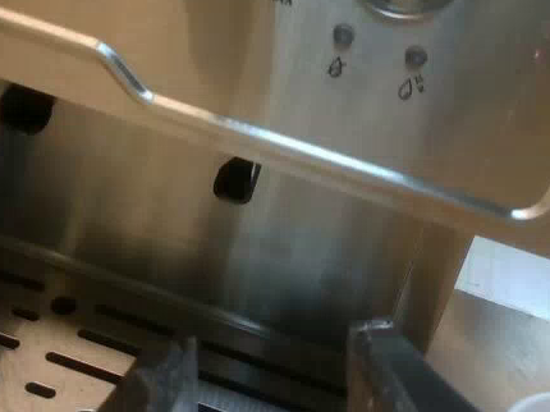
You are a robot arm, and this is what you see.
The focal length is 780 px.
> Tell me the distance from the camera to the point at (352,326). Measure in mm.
333
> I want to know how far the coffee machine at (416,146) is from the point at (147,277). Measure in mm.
224
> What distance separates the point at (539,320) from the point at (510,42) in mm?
254
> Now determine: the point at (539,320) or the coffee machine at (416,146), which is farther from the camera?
point at (539,320)
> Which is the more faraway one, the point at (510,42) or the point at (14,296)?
point at (14,296)
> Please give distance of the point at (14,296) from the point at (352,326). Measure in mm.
146
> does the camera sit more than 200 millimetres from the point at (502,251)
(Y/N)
Y
